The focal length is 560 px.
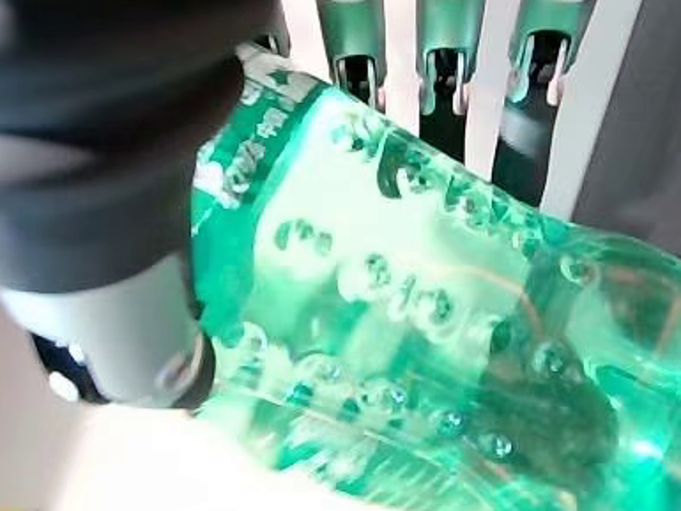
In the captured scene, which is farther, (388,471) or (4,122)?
(388,471)

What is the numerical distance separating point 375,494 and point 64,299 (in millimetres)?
123

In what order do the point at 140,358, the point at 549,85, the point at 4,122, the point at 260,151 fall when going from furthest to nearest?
the point at 549,85 > the point at 260,151 > the point at 140,358 > the point at 4,122

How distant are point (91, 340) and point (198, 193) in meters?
0.033

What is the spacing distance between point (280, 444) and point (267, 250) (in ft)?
0.268

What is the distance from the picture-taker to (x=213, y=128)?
0.210 ft

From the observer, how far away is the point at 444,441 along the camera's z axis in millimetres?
105

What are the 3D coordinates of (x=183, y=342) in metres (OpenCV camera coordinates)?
(-0.024, 0.013, 0.086)

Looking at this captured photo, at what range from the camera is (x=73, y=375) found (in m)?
0.082

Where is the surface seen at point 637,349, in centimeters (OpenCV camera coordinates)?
(5.4, 1.7, 10.1)

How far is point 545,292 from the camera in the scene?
0.105m

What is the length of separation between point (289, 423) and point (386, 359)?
67mm

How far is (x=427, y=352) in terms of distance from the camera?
0.343 ft

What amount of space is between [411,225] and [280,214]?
0.025 metres

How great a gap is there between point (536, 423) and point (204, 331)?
0.062 m

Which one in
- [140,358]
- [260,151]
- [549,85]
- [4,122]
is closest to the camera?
[4,122]

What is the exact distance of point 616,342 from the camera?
0.334ft

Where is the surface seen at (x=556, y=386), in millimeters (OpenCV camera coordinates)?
(40, 24, 103)

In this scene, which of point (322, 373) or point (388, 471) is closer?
point (322, 373)

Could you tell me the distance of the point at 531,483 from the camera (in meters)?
0.102

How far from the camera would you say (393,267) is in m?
0.105

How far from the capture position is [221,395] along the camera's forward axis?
0.164 m

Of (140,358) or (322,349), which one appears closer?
(140,358)
